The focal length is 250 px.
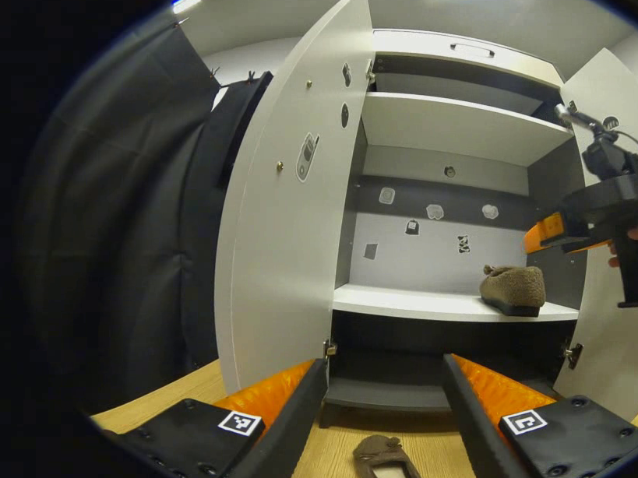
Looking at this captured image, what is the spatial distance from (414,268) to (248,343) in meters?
0.551

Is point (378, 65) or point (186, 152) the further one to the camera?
point (186, 152)

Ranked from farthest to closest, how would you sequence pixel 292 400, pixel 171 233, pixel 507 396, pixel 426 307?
pixel 171 233, pixel 426 307, pixel 292 400, pixel 507 396

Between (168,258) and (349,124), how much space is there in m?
0.856

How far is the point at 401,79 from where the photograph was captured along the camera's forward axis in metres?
0.556

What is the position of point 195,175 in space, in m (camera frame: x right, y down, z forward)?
(-0.543, -0.299, 0.942)

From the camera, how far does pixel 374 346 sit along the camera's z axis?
607 mm

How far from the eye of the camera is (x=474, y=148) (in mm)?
545

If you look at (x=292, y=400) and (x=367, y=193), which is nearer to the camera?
(x=292, y=400)

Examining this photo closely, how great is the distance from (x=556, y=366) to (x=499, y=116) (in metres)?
0.645

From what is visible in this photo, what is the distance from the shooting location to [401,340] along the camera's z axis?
59.0 centimetres

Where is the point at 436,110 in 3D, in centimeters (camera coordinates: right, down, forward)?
(24.0, -33.3, 44.5)

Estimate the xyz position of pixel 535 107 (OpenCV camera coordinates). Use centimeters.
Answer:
(59.0, -46.9, 42.2)

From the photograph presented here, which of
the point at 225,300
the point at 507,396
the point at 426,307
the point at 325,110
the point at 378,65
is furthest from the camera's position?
the point at 378,65

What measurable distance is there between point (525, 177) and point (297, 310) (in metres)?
0.753

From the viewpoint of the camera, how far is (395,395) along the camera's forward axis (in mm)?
355

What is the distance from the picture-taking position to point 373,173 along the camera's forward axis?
65.4 centimetres

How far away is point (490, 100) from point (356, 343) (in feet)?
2.956

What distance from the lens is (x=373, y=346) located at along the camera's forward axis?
0.608m

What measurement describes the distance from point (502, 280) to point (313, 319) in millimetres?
291

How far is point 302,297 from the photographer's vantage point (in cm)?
26.1

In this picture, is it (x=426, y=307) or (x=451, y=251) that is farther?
(x=451, y=251)

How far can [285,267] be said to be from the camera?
0.718 ft
